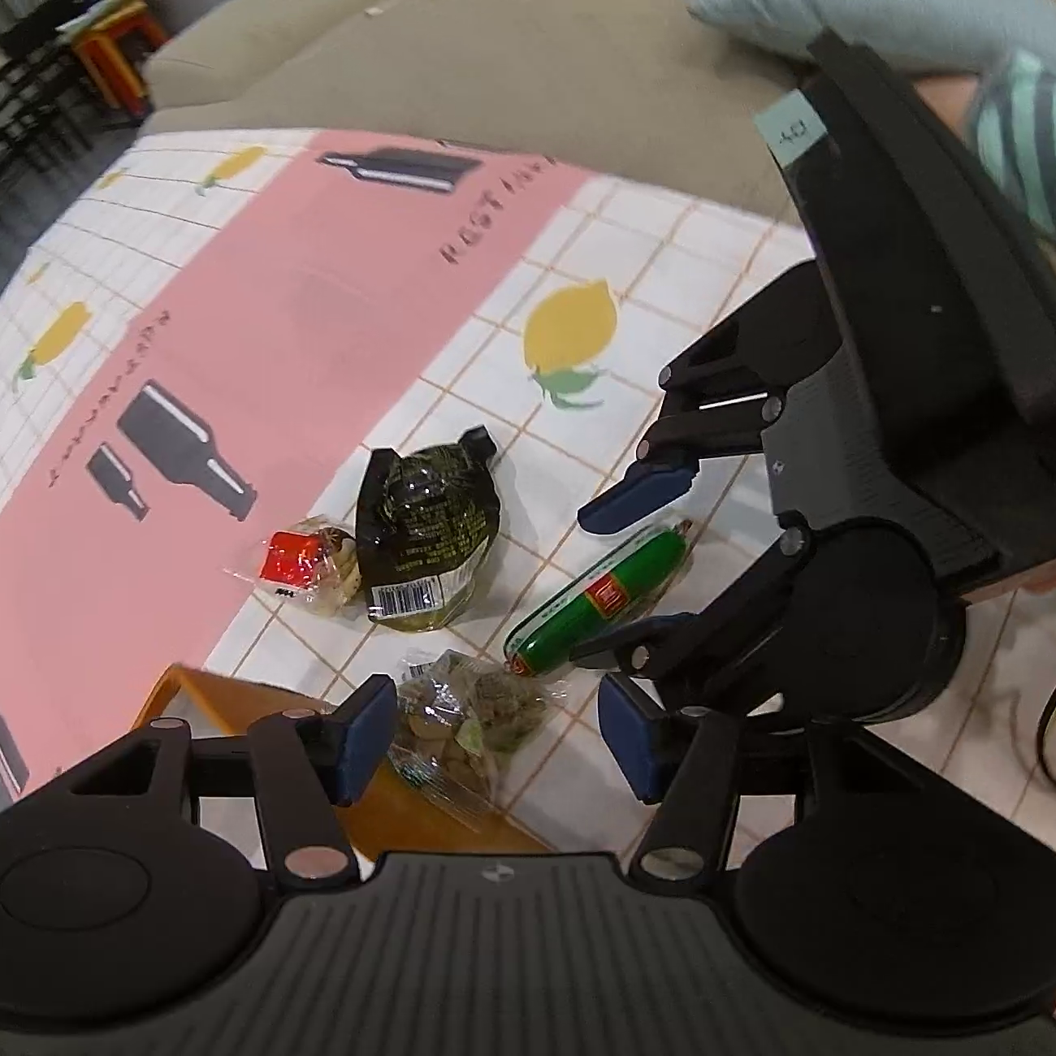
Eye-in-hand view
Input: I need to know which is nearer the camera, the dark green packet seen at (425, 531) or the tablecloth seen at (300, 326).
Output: dark green packet
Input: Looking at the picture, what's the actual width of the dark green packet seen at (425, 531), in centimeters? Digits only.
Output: 6.2
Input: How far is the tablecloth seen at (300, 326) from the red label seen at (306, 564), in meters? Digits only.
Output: 0.192
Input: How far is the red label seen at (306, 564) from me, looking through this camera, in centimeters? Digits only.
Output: 23.9
